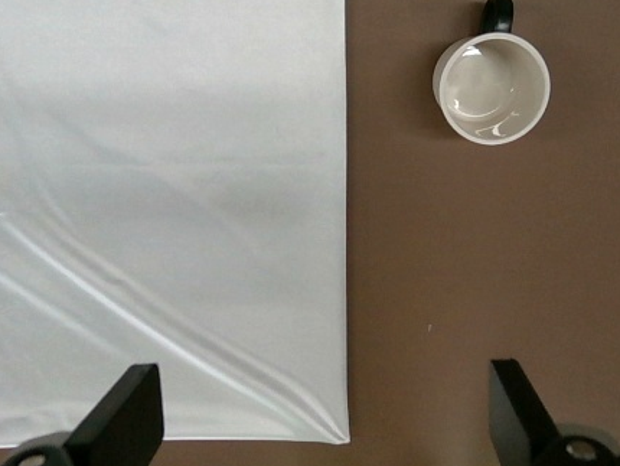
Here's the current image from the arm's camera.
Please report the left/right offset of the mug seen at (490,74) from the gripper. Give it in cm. About 14.0 cm right.
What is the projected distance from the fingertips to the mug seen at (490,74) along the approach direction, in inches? I'd say 15.7 in.
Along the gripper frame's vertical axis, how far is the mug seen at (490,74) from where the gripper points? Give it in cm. The gripper should go 10.5 cm up.
